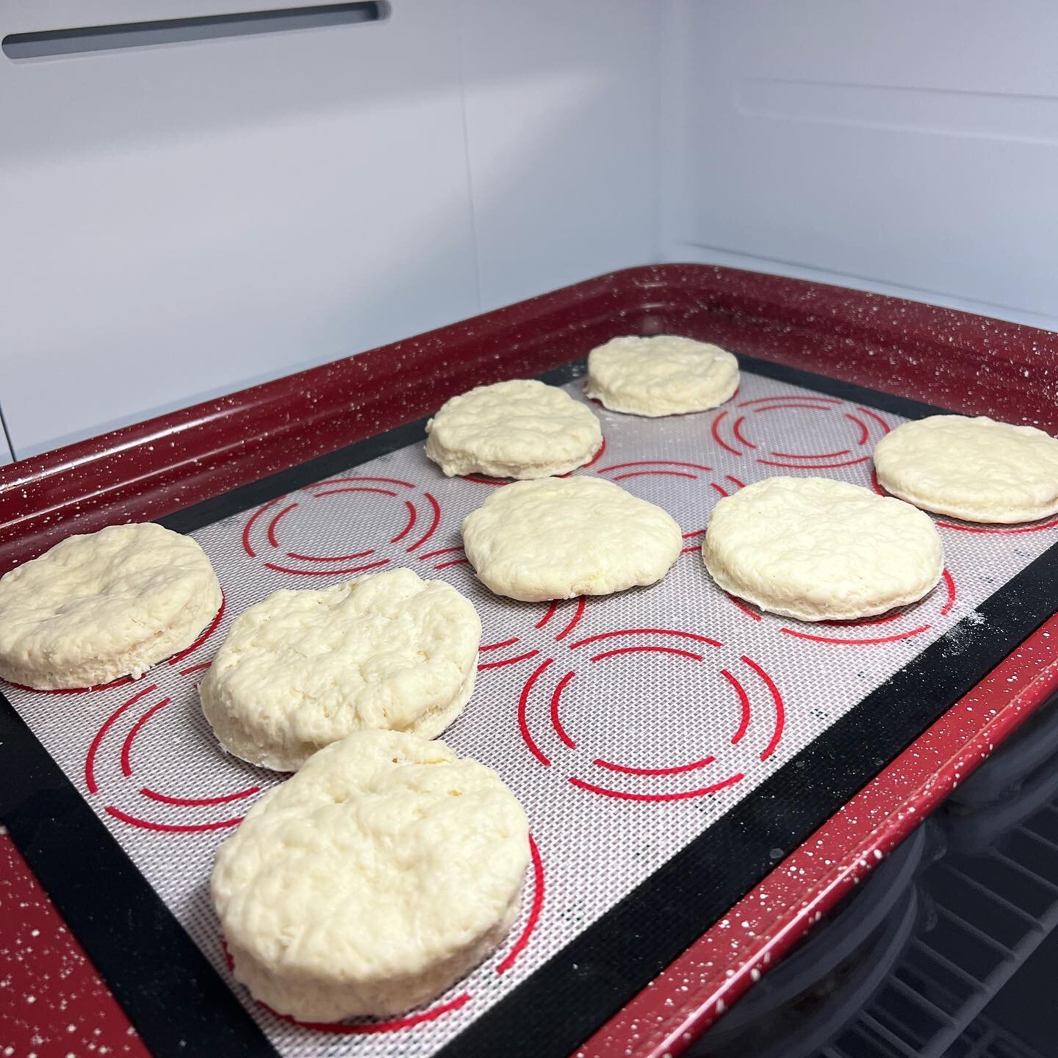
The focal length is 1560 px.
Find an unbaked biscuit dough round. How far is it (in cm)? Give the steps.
Location: (369, 877)
Edges: (233, 963), (509, 791)
Apparent span = √((509 - 233)² + (963 - 791)²) = 325 px
Real span ≈ 6.4 cm
Distance from the camera = focal length · real span / apparent span = 1560 · 6.4 / 325 = 30.7 cm
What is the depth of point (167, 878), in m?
0.33
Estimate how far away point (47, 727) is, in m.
0.38
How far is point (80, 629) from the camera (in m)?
0.38
